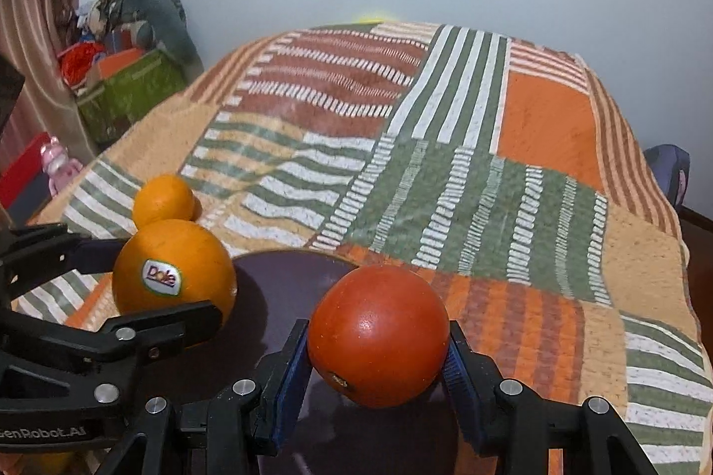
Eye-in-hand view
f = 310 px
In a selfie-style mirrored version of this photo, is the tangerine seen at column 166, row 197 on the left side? no
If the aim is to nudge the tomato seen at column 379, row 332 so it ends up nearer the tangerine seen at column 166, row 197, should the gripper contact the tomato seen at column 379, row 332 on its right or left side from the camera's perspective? right
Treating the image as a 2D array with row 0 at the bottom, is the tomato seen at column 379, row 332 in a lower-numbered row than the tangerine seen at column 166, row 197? yes
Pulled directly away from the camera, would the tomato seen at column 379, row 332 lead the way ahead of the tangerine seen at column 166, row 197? no
